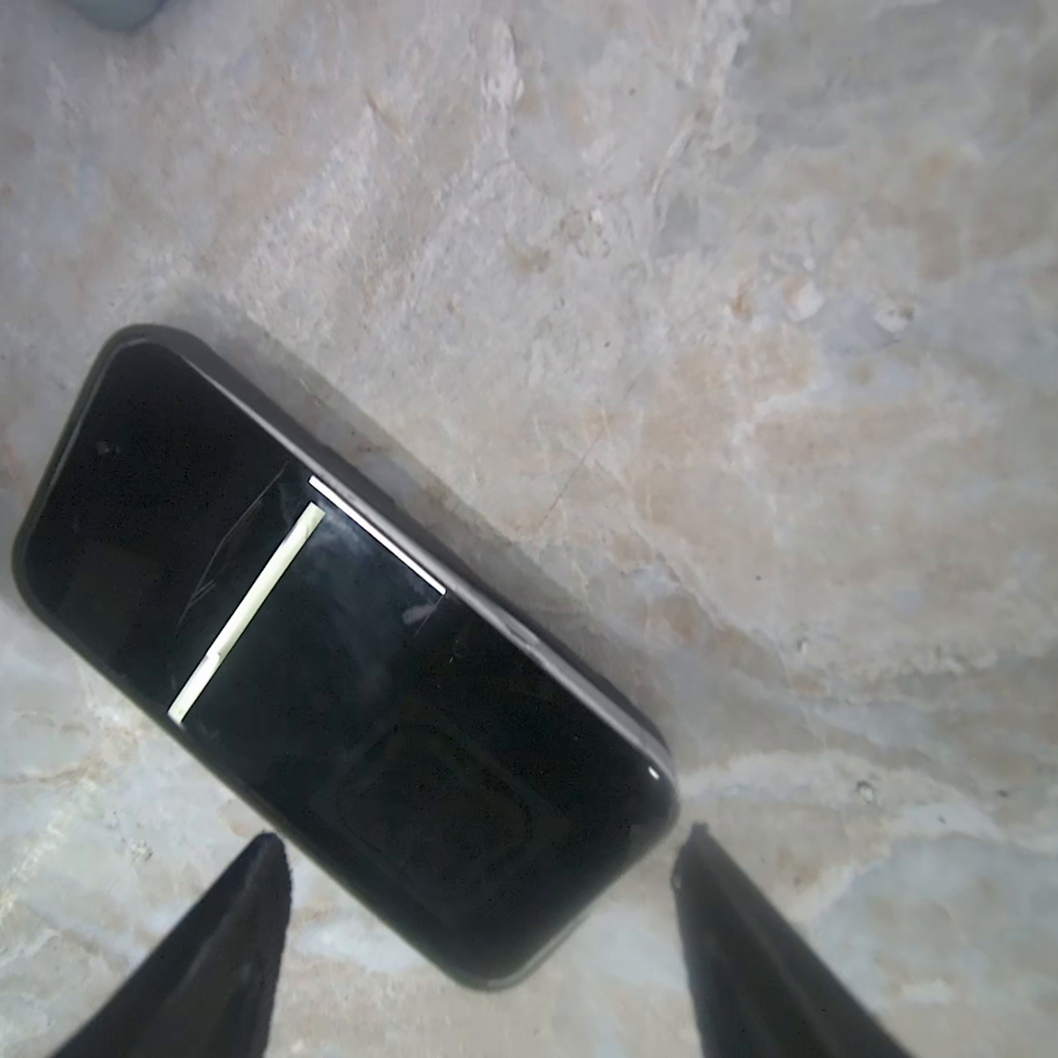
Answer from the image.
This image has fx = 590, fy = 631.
**Depth to the phone, please. Answer in a sentence.**
I'd estimate 12.9 cm.

**Can you estimate how long the phone is? Answer in a sentence.**
It's about 15.0 cm long.

**Does the phone have a width larger than 3.5 cm? True or false?**
true

